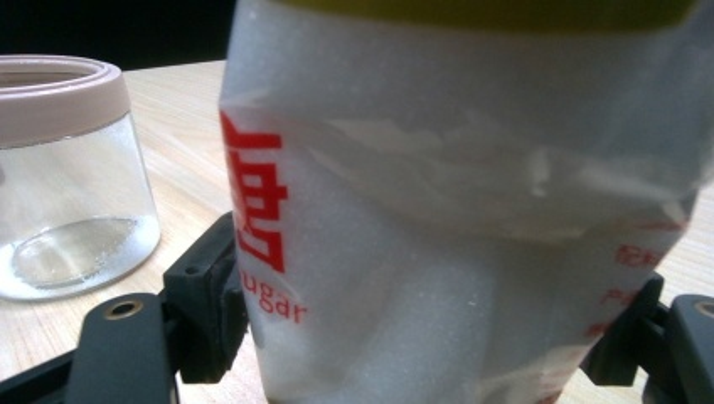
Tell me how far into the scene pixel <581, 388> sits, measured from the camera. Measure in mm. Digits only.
134
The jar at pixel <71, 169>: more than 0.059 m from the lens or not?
Yes.
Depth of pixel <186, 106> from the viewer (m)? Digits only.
0.421
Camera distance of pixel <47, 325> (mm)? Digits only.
154
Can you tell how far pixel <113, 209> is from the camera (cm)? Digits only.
16.6
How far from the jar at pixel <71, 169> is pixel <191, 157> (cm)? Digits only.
16.6
